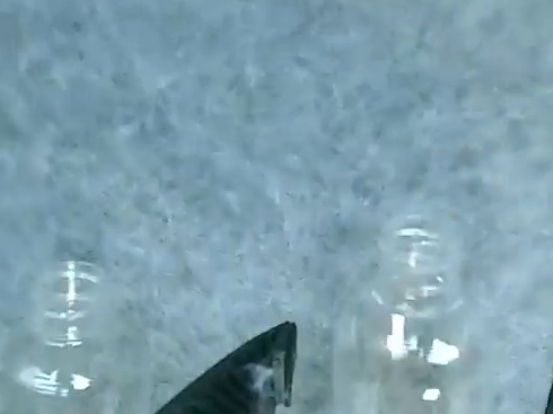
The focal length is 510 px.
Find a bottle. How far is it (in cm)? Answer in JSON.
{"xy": [410, 405], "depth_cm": 16.4}
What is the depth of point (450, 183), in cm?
13.4
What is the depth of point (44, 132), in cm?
13.3
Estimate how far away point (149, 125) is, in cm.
13.1
